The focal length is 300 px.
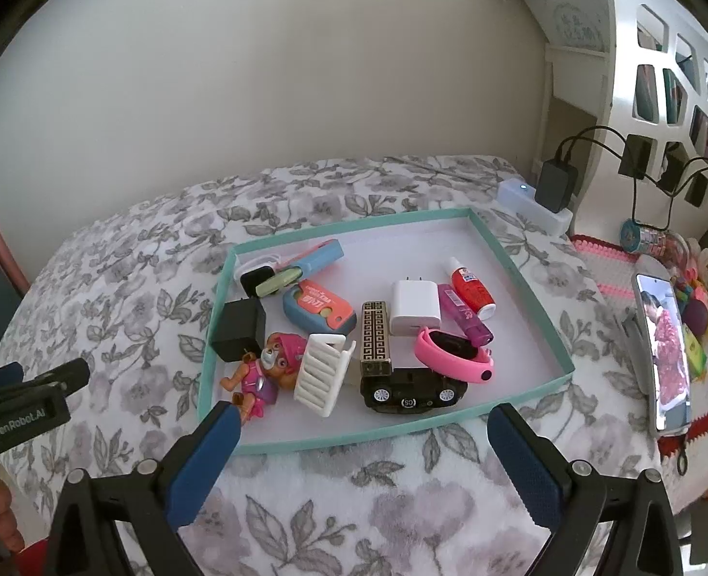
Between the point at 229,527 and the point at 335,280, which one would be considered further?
the point at 335,280

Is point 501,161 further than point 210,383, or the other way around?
point 501,161

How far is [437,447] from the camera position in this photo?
185mm

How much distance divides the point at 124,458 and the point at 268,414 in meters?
0.17

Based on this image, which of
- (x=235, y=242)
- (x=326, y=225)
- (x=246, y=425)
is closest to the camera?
(x=246, y=425)

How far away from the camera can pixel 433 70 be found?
0.45m

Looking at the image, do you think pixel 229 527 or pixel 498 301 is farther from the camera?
pixel 498 301

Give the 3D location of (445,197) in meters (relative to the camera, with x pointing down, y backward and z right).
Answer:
(-0.135, -0.411, 0.133)

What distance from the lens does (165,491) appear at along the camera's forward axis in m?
0.05

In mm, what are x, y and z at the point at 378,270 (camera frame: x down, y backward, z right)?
(-19, -313, 25)

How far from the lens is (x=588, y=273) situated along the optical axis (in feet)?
0.94

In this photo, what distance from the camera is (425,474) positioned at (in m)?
0.17

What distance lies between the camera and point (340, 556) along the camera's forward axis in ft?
0.44

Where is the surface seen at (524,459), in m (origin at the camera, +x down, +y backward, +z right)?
(0.051, -0.068, 0.052)

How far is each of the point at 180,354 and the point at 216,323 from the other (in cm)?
6.2

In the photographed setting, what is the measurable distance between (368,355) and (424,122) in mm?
521

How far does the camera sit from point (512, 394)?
202 millimetres

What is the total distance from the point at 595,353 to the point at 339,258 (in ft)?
0.95

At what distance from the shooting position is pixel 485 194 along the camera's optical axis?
419mm

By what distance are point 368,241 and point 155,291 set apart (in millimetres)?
295

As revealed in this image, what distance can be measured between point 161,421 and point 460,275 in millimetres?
317

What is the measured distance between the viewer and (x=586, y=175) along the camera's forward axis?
309 millimetres

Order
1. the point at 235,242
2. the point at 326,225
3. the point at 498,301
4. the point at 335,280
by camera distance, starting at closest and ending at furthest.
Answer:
1. the point at 498,301
2. the point at 335,280
3. the point at 326,225
4. the point at 235,242
